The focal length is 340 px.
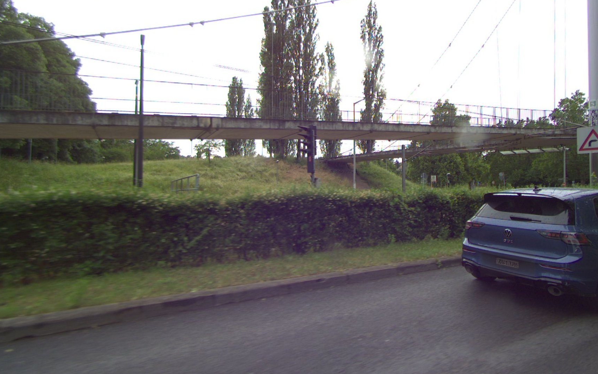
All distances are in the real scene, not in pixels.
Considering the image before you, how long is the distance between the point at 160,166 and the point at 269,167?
1385 centimetres

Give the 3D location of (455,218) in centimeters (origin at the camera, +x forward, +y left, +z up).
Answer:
(435, -199, -38)

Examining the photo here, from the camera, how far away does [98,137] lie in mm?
14146

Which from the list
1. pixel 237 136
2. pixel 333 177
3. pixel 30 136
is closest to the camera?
pixel 30 136

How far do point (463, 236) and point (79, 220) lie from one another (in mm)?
5460

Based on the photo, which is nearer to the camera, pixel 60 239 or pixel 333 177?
pixel 60 239

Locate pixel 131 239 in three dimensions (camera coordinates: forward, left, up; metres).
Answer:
(5.83, 2.78, -0.83)

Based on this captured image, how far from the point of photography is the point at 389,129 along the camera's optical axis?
1735cm

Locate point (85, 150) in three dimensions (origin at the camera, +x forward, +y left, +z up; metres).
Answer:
(50.69, 30.87, 5.06)

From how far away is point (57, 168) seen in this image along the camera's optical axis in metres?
31.9

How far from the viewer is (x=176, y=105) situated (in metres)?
12.6

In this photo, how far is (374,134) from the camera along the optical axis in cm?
1909

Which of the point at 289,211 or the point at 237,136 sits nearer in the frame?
the point at 289,211

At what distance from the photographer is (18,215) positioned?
507 cm

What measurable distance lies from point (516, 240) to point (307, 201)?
4.10m

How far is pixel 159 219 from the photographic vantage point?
613 cm

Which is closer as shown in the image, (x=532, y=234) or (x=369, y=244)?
(x=532, y=234)

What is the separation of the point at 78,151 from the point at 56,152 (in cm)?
504

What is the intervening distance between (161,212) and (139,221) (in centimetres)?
38

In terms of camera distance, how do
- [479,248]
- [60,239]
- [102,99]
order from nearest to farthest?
[479,248]
[60,239]
[102,99]

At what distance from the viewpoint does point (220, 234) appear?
6.68 m

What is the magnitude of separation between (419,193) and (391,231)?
3.98ft

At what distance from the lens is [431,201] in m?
9.07
